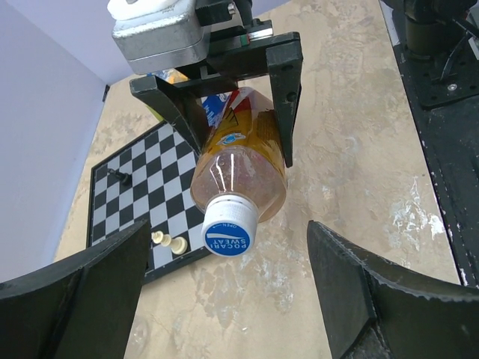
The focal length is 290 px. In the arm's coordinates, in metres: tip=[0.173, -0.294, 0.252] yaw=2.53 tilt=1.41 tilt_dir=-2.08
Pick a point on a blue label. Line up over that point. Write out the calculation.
Blue label: at (227, 239)
Spot straight below the gripper: (233, 232)
Gap right in the image ≈ -0.007 m
Gap up in the image ≈ -0.001 m
Image right, in the arm's axes = (cos(yaw), sin(yaw)) = (cos(2.53), sin(2.53)) = (-0.819, 0.574)
Image up, in the arm's axes = (-sin(yaw), cos(yaw)) = (-0.574, -0.819)
Move = gap right * image right + gap up * image up = -0.007 * (-0.819, 0.574) + (-0.001) * (-0.574, -0.819) = (0.006, -0.003) m
Goal = tip + move = (0.173, -0.294) + (0.006, -0.003) = (0.179, -0.297) m
Length of the move = sqrt(0.006^2 + (-0.003)^2) = 0.007 m
Lined up before moving (within 0.02 m)? 0.007 < 0.02, so yes
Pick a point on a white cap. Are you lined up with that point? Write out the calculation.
White cap: at (232, 216)
Spot straight below the gripper: (233, 232)
Gap right in the image ≈ 0.001 m
Gap up in the image ≈ 0.008 m
Image right, in the arm's axes = (cos(yaw), sin(yaw)) = (cos(2.53), sin(2.53)) = (-0.819, 0.574)
Image up, in the arm's axes = (-sin(yaw), cos(yaw)) = (-0.574, -0.819)
Move = gap right * image right + gap up * image up = 0.001 * (-0.819, 0.574) + 0.008 * (-0.574, -0.819) = (-0.005, -0.006) m
Goal = tip + move = (0.173, -0.294) + (-0.005, -0.006) = (0.168, -0.300) m
Length of the move = sqrt((-0.005)^2 + (-0.006)^2) = 0.008 m
Lined up (within 0.02 m)? 0.008 < 0.02, so yes
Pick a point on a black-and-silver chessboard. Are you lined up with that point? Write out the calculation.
Black-and-silver chessboard: at (159, 160)
Spot straight below the gripper: (233, 232)
Gap right in the image ≈ -0.284 m
Gap up in the image ≈ 0.261 m
Image right, in the arm's axes = (cos(yaw), sin(yaw)) = (cos(2.53), sin(2.53)) = (-0.819, 0.574)
Image up, in the arm's axes = (-sin(yaw), cos(yaw)) = (-0.574, -0.819)
Move = gap right * image right + gap up * image up = -0.284 * (-0.819, 0.574) + 0.261 * (-0.574, -0.819) = (0.083, -0.377) m
Goal = tip + move = (0.173, -0.294) + (0.083, -0.377) = (0.256, -0.671) m
Length of the move = sqrt(0.083^2 + (-0.377)^2) = 0.386 m
Lined up (within 0.02 m)? 0.386 >= 0.02, so no
